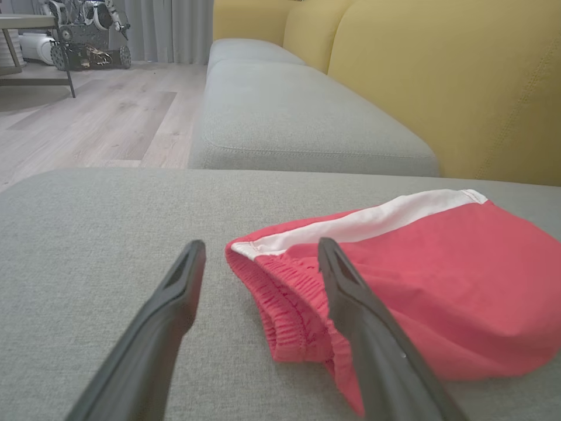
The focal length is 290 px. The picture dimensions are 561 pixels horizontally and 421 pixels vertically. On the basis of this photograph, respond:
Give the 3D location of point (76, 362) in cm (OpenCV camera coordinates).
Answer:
(-12.4, 9.2, 15.7)

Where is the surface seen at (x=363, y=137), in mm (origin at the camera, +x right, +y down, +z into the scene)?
(180, -159, 647)

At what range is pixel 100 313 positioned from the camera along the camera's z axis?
0.19 meters

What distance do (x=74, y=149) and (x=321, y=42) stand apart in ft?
4.44

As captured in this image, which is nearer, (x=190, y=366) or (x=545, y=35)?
(x=190, y=366)

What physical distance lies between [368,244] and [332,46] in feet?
5.01

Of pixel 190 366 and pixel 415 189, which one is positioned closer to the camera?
pixel 190 366

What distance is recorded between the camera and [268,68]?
117.7 cm

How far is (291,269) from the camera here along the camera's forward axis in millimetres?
167

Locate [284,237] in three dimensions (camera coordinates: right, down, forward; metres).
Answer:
(0.003, 0.020, 0.205)

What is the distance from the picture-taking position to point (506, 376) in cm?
18.7

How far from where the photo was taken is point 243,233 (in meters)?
0.27

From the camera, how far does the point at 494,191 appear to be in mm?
437

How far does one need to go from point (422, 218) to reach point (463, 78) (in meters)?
0.57

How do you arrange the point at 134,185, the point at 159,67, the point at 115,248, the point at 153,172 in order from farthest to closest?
the point at 159,67
the point at 153,172
the point at 134,185
the point at 115,248

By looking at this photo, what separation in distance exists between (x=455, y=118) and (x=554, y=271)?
575mm

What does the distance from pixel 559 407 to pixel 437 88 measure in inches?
29.73

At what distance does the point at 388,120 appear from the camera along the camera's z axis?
786mm

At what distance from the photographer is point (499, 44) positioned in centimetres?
59.7

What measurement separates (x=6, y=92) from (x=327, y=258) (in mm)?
2605

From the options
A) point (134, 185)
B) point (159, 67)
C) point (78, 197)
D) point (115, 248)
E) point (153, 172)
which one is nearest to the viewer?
point (115, 248)

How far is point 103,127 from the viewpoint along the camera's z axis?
143.9 cm

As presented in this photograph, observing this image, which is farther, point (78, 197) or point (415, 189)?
point (415, 189)
